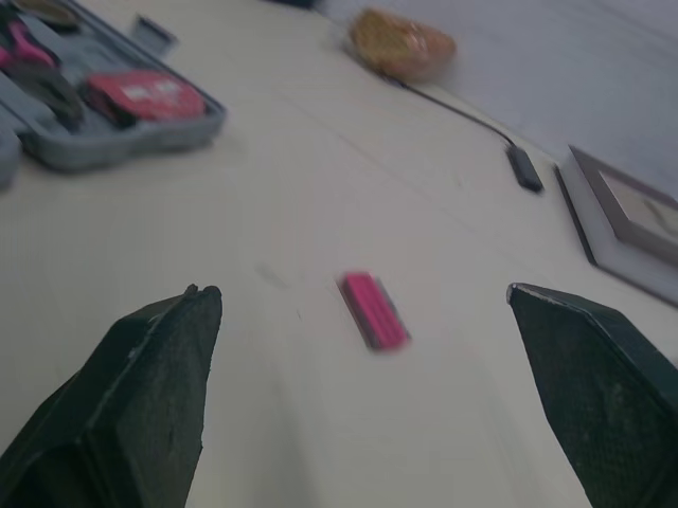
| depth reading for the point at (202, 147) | 28.8 centimetres |
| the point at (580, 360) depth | 7.3 centimetres |
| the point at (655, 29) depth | 58.4 centimetres |
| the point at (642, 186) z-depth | 59.8 centimetres |
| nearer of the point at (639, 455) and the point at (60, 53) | the point at (639, 455) |
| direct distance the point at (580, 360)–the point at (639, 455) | 1.6 centimetres |
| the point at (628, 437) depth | 6.3 centimetres |
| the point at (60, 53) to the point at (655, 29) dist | 71.3 centimetres |
